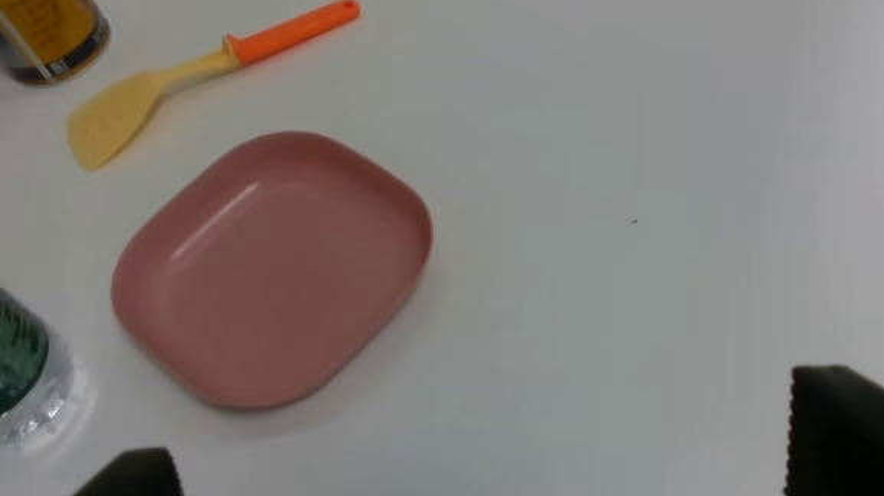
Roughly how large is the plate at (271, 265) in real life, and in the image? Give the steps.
Physical size ≈ 14.7 cm
Edge pixels: (168, 371), (376, 163)
Size in pixels = √((376 - 168)² + (371 - 163)²) = 294 px
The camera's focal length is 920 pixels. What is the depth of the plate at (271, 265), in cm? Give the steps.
Depth = focal length · physical size / size in pixels = 920 · 14.7 / 294 = 46.0 cm
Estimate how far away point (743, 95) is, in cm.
50.4
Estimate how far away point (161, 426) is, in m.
0.42
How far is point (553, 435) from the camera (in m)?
0.39
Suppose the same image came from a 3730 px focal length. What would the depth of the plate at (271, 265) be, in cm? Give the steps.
Depth = focal length · physical size / size in pixels = 3730 · 14.7 / 294 = 186.5 cm
